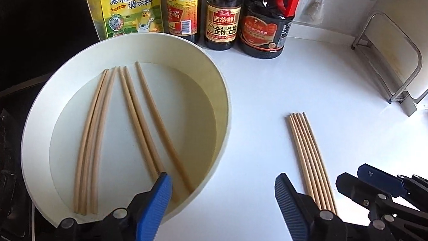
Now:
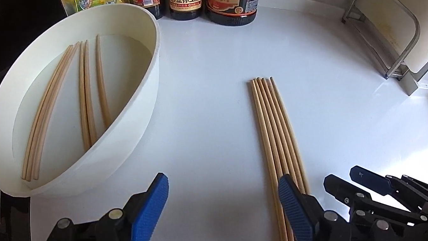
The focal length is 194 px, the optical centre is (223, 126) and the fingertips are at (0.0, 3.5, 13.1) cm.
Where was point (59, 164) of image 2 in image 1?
[122, 197]
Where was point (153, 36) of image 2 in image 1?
[202, 70]
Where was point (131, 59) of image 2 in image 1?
[181, 90]
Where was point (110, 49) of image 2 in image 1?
[155, 77]
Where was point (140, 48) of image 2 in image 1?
[188, 80]
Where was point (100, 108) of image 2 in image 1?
[160, 139]
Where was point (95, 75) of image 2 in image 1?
[145, 103]
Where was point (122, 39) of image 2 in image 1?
[166, 69]
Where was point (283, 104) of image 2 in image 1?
[314, 135]
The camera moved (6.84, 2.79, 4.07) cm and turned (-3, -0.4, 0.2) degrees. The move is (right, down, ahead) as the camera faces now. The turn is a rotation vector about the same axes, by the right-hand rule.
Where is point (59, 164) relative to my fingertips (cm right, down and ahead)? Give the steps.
Same point in image 1: (122, 197)
Lens distortion: too large to triangulate
Depth by eye ≈ 15.7 cm
Right of the camera ≈ -18.4 cm
Down from the camera ≈ 4.3 cm
Offset = (right, down, depth) − fingertips = (-18.4, 4.3, 15.7) − (0.0, 3.5, 13.1) = (-18.4, 0.8, 2.6) cm
Between the fingers? no
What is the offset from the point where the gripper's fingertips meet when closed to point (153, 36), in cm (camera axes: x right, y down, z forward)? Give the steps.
Same point in image 1: (202, 70)
Lens distortion: too large to triangulate
Depth by eye ≈ 20.4 cm
Right of the camera ≈ -8.4 cm
Down from the camera ≈ -10.7 cm
Offset = (right, down, depth) − fingertips = (-8.4, -10.7, 20.4) − (0.0, 3.5, 13.1) = (-8.4, -14.2, 7.3) cm
Between the fingers? no
